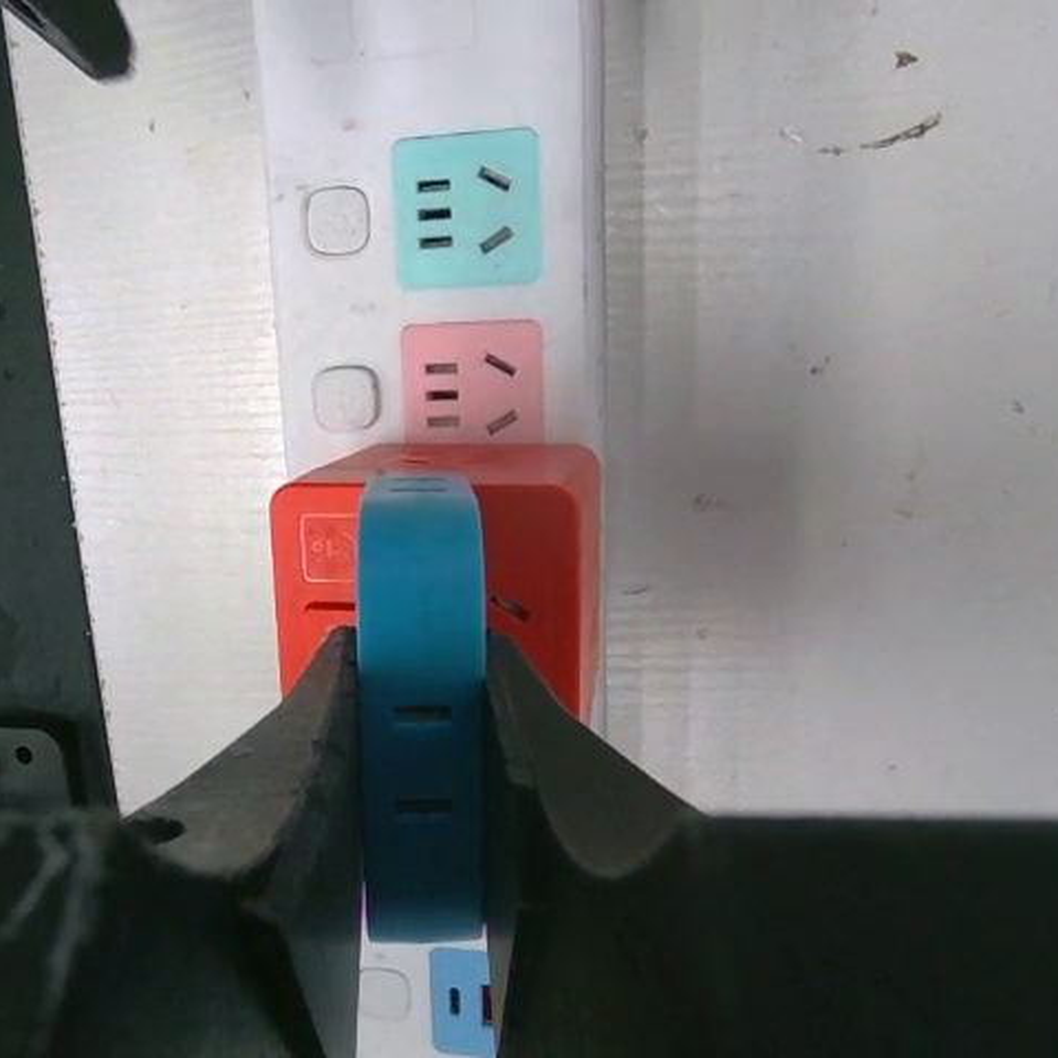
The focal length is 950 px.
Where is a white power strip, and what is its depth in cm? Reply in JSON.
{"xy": [430, 100], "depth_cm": 20.9}
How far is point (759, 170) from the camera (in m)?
0.226
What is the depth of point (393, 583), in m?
0.124
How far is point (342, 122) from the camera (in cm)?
21.4
